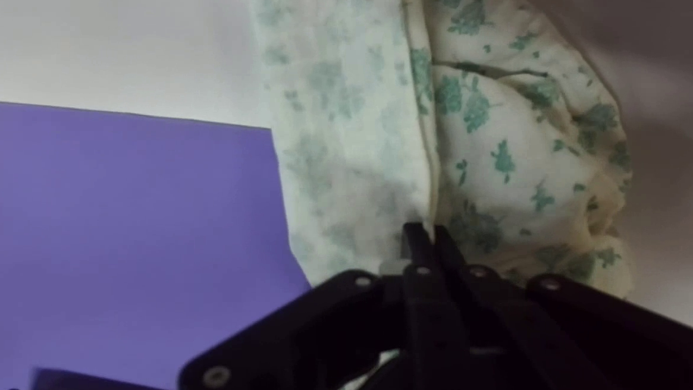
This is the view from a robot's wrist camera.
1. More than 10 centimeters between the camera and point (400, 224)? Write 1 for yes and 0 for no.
1
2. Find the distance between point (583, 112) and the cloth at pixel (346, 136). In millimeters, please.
94 millimeters
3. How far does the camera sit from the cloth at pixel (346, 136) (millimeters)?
175 millimeters
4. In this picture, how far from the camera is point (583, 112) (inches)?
6.8 inches
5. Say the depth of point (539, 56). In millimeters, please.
168 millimeters
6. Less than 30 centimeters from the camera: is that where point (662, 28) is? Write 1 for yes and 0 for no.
1
